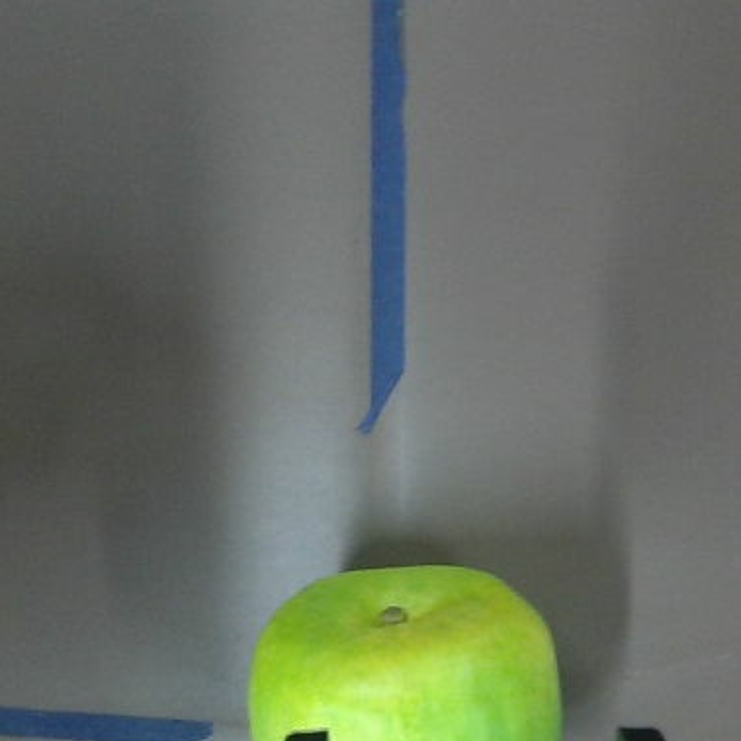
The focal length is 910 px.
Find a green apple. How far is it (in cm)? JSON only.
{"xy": [425, 667], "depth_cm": 21.3}
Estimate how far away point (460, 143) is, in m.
0.25
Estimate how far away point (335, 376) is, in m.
0.27
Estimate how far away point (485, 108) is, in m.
0.25
